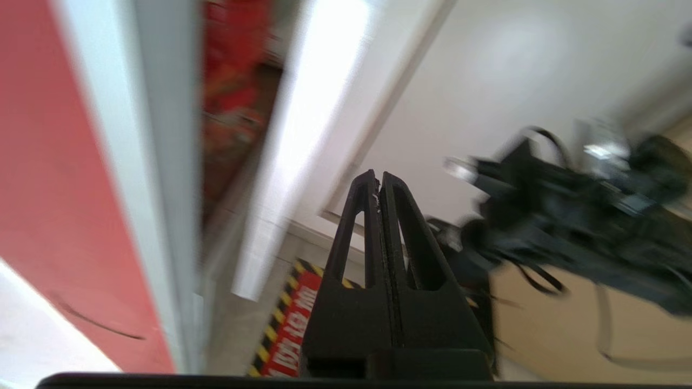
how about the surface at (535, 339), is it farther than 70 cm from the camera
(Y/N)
Y
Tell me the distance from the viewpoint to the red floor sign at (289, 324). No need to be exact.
140 cm
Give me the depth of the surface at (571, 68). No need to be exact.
71 cm
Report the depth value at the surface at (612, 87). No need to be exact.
72 cm
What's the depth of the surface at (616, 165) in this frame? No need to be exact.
30 cm
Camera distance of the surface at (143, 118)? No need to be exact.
12 cm
